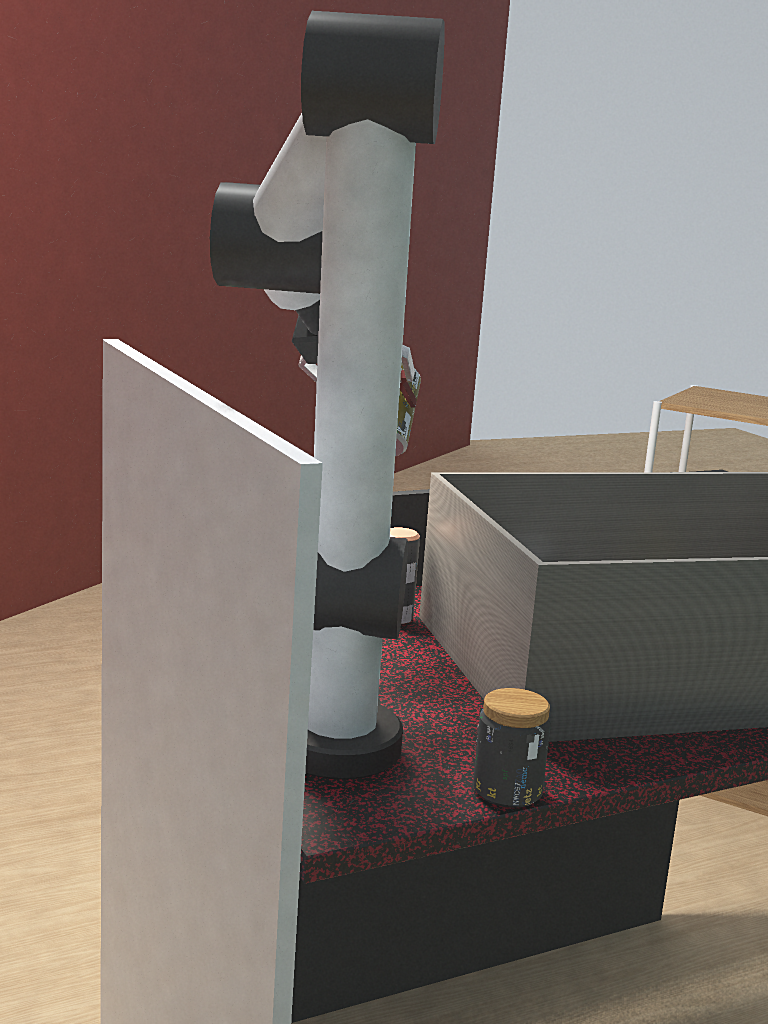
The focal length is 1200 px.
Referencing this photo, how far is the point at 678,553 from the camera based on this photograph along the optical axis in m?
1.843

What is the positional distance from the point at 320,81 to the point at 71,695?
2529 millimetres

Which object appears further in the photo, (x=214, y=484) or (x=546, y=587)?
(x=546, y=587)

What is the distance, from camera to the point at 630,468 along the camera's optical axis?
6.337 m

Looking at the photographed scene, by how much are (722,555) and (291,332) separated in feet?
10.597

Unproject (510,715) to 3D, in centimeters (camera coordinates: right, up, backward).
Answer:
(12.9, -20.8, -122.7)

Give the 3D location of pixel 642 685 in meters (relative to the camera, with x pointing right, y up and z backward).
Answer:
(0.305, -0.205, -1.422)

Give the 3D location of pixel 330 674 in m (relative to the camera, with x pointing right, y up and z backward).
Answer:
(-0.057, -0.174, -1.287)

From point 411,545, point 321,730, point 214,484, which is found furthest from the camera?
point 411,545

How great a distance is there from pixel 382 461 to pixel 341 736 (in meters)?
0.311

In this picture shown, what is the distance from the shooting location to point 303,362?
4.851 feet

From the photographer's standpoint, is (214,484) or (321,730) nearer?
(214,484)

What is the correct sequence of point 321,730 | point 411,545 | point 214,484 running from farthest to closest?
point 411,545 → point 321,730 → point 214,484

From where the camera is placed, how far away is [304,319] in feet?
4.500

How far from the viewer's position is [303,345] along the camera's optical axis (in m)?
1.410

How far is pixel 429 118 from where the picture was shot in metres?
1.074

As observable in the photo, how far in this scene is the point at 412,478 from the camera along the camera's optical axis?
582.1 centimetres

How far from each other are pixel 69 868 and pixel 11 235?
6.179 ft

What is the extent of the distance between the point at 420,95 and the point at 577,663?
2.171 ft

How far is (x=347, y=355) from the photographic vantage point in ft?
3.826

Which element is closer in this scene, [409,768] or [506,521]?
[409,768]

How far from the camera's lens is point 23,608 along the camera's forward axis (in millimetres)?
3842

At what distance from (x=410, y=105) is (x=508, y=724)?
1.998ft
